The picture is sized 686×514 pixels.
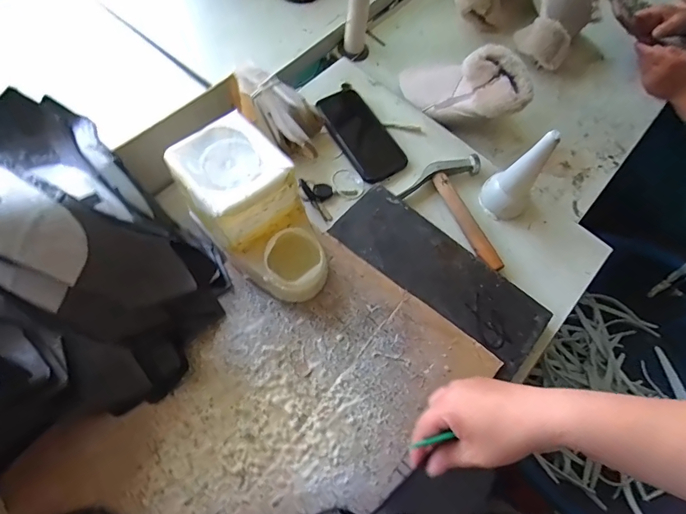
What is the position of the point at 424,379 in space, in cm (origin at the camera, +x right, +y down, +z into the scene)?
(9.5, 14.2, 47.9)

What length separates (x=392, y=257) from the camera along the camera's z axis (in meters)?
0.554

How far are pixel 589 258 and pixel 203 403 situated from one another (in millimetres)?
540

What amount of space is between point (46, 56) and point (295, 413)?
71.7 cm

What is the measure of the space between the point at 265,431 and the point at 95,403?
18.3 cm

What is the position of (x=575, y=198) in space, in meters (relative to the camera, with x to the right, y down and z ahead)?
(0.372, -0.093, 0.658)

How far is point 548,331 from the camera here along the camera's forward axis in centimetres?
53.8

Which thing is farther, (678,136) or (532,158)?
(678,136)

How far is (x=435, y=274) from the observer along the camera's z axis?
0.540 meters

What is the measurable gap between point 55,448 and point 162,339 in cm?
14.5

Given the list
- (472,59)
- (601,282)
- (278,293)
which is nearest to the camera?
(278,293)

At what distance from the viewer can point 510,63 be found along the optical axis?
0.583 metres

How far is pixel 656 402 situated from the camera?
13.24 inches

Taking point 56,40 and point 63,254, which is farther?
point 56,40

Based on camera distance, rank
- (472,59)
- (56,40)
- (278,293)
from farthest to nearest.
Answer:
1. (56,40)
2. (472,59)
3. (278,293)

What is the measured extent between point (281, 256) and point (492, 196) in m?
0.317

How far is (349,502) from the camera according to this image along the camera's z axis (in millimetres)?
424

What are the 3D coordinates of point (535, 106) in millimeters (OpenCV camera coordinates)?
(340, -267, 727)

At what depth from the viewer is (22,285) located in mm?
382

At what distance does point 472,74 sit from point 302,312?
42.9cm

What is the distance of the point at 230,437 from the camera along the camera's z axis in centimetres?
44.0

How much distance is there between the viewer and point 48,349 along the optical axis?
37.7 centimetres

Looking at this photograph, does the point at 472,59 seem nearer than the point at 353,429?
No
